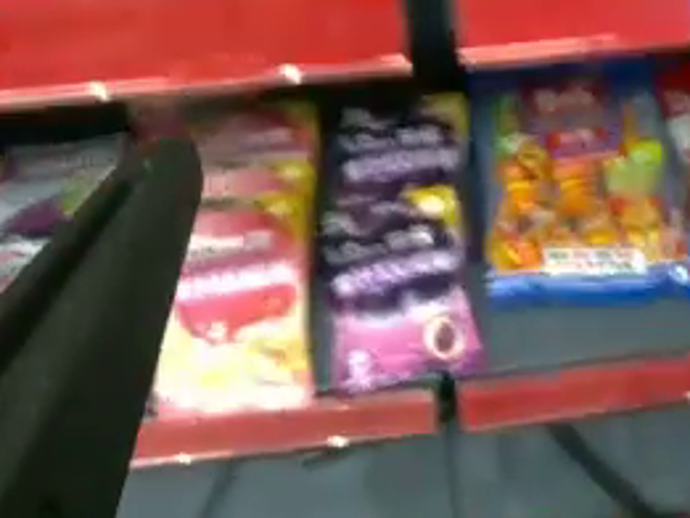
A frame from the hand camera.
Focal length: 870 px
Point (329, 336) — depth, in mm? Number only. 638
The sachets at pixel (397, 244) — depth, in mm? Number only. 659
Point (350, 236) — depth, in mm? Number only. 670
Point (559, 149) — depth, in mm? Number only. 661
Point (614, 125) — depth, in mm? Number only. 666
